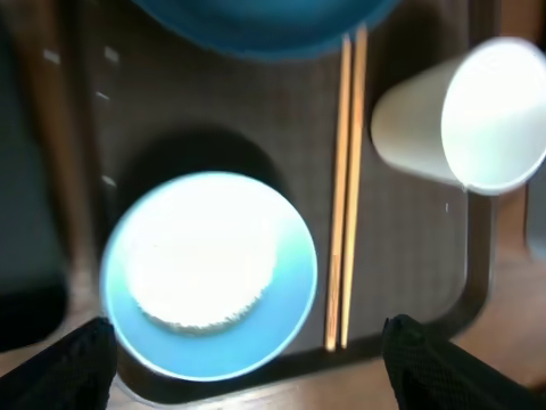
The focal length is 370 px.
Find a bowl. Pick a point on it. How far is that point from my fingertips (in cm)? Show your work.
Where the fingertips would meet: pixel (243, 336), depth: about 9.5 cm
Bowl: pixel (213, 357), depth: about 23.0 cm
Forward = object depth - fingertip depth = 23.0 - 9.5 = 13.5 cm
Right of the fingertips: about -2.0 cm
Down from the fingertips: about 6.1 cm
Total distance = sqrt(forward^2 + right^2 + down^2) = sqrt(13.5^2 + (-2.0)^2 + 6.1^2) = 14.9 cm
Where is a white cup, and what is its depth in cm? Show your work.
Location: (465, 120)
Edges: (442, 64), (503, 191)
Size in pixels = sqrt((503 - 442)^2 + (191 - 64)^2) = 141 px
Physical size: about 7.6 cm
Depth = focal length * physical size / size in pixels = 370 * 7.6 / 141 = 19.9 cm
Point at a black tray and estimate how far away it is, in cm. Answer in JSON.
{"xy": [167, 89], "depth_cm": 22.9}
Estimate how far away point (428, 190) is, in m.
0.287
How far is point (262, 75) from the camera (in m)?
0.243
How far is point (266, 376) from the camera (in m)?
0.267
